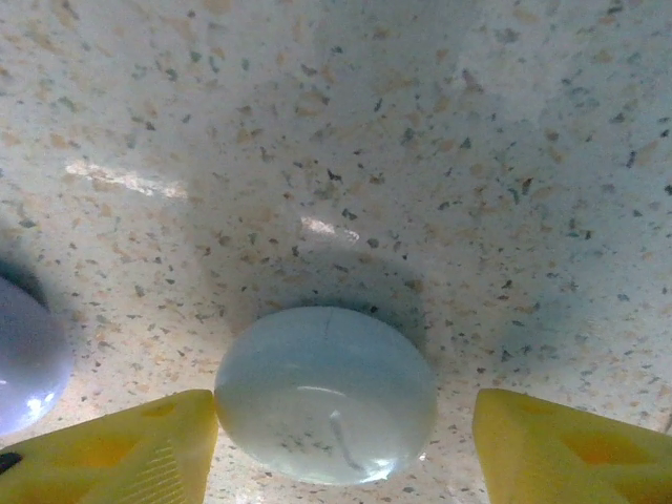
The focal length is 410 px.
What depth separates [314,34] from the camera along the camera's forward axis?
0.202 feet

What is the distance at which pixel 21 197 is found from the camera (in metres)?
0.08

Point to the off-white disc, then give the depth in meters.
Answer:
(326, 394), 0.070 meters

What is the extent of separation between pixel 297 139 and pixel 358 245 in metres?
0.02

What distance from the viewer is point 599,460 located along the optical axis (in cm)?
7.1

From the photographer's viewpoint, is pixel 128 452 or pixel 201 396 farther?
pixel 201 396

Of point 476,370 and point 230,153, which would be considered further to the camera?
point 476,370

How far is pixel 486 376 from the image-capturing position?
101 mm

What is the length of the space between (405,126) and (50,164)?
67mm

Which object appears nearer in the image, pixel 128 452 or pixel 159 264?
pixel 128 452

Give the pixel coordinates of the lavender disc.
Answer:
(26, 357)

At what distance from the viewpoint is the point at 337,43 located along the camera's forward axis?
62 mm

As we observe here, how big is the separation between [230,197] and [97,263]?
3.7cm

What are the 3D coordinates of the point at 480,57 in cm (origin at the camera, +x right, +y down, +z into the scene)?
(2.1, -3.0, 6.1)

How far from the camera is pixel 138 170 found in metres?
0.08

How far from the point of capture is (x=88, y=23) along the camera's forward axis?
63mm

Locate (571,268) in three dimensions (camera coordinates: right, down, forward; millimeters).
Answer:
(46, 2, 81)

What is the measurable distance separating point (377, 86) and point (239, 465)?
0.12 meters

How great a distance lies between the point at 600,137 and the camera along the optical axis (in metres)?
0.07
